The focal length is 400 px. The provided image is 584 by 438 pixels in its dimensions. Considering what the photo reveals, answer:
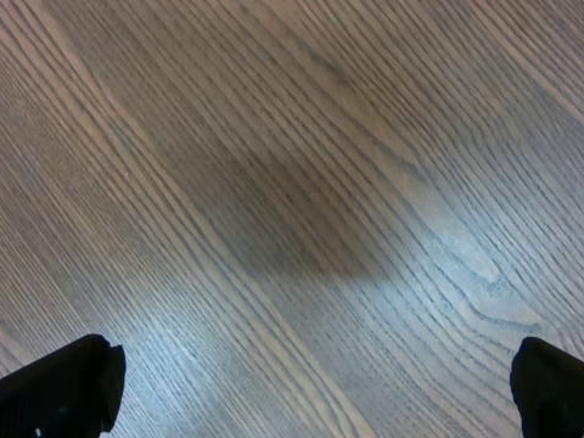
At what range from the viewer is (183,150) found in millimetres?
255

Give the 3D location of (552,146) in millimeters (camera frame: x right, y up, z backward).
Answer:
(153, 42, -225)

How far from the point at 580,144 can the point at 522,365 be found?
0.195 metres

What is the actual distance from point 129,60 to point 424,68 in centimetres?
18.4

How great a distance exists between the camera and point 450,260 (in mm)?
237

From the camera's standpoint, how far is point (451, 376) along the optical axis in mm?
242

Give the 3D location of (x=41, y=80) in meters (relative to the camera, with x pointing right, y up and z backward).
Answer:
(-0.165, 0.091, -0.264)

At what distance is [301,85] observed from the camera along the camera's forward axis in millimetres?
242

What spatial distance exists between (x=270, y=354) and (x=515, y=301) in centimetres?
15.5

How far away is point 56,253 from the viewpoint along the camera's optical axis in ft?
0.891

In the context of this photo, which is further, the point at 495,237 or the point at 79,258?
the point at 79,258

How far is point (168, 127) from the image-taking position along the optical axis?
0.255 metres

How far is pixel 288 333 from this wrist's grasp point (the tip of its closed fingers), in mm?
164

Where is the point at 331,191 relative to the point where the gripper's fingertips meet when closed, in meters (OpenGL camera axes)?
(0.023, 0.051, -0.149)

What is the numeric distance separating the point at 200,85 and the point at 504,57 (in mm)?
183

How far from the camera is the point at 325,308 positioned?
250 millimetres

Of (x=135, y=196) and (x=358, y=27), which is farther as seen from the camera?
(x=135, y=196)

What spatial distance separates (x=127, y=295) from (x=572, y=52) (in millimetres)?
311

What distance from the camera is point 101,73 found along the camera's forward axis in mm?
259

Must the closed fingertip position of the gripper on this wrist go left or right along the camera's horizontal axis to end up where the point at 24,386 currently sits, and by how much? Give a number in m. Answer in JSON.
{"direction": "left", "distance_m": 0.051}

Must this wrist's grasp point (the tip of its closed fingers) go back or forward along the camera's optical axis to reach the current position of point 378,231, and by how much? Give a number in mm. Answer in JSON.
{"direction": "forward", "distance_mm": 147}

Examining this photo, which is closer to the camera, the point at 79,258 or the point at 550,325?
the point at 550,325

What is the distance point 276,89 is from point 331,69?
35mm

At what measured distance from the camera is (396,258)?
0.242 m

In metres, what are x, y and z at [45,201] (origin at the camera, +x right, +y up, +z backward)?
(-0.166, 0.012, -0.270)
